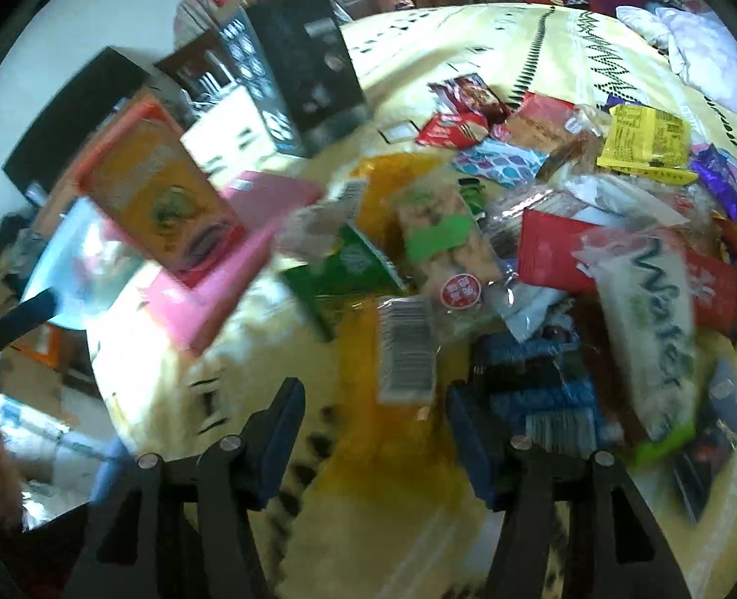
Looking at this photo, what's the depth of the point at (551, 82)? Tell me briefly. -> From where the picture was taken, the point at (551, 82) is about 9.3 inches away.
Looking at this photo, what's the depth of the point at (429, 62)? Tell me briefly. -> From where the picture was taken, the point at (429, 62) is about 13.3 inches away.
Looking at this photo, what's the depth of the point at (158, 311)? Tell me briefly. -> From where the picture was taken, the point at (158, 311) is about 9.0 inches away.
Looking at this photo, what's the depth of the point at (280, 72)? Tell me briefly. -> From where the picture was taken, the point at (280, 72) is about 8.1 inches away.
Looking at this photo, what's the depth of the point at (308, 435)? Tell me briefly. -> From where the picture was taken, the point at (308, 435) is about 5.5 inches away.
